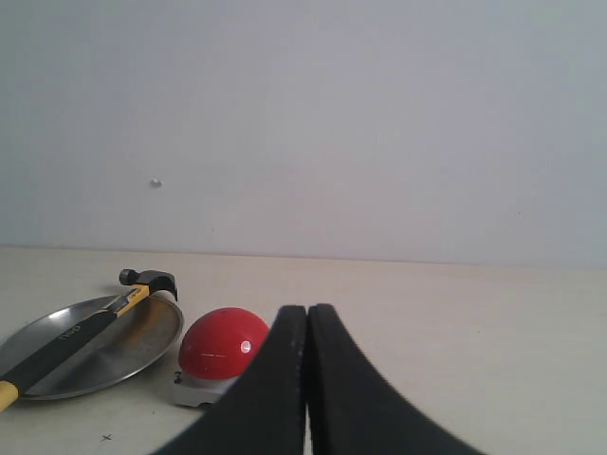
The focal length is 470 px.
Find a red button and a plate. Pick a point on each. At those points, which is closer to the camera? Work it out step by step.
Red button: pixel (220, 345), depth ~ 42.3 cm
Plate: pixel (136, 340), depth ~ 54.4 cm
Compare the depths: 42.3 < 54.4
Answer: red button
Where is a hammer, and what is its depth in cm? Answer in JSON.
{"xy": [144, 283], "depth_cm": 61.7}
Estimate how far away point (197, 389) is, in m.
0.42
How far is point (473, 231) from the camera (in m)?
0.66
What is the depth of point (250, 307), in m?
0.60
